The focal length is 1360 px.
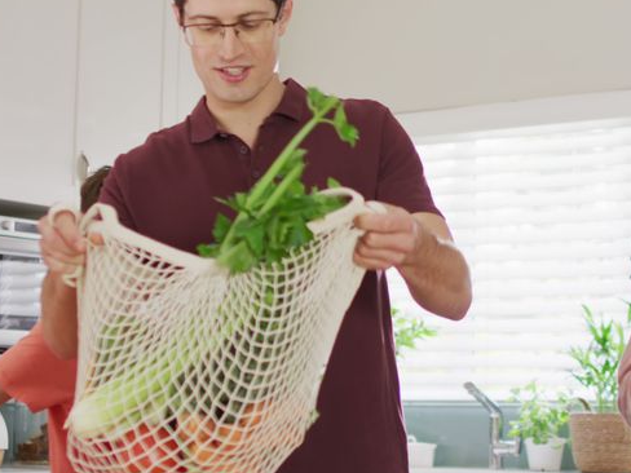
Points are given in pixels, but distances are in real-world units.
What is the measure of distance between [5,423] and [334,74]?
1.71 m

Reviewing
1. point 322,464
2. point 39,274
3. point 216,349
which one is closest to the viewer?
point 216,349

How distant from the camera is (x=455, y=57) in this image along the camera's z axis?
4.70 metres

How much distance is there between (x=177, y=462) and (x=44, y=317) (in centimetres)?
43

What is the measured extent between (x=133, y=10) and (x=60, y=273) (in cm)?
327

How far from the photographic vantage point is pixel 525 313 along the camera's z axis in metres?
4.58

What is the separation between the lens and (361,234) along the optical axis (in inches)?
45.8

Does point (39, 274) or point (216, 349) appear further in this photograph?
point (39, 274)

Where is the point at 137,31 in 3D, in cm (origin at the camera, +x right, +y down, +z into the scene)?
(-58, -67, 446)

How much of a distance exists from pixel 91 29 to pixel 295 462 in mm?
2888

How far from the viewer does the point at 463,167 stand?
4759mm

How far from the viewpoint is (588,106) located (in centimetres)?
438

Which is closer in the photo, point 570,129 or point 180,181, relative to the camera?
point 180,181

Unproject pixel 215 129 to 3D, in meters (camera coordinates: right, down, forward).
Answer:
(-0.13, -0.14, 1.73)

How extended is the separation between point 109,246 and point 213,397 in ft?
0.51

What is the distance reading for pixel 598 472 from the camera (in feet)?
13.2

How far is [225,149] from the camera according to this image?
174 cm

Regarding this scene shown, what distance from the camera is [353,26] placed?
4.94 metres

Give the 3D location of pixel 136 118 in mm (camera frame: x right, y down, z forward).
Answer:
(-576, -382, 4416)

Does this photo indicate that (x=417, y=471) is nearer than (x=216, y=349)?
No

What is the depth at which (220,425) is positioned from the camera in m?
1.09

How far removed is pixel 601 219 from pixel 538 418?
0.69 m

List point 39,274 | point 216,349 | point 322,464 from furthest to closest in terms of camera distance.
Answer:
point 39,274 > point 322,464 > point 216,349
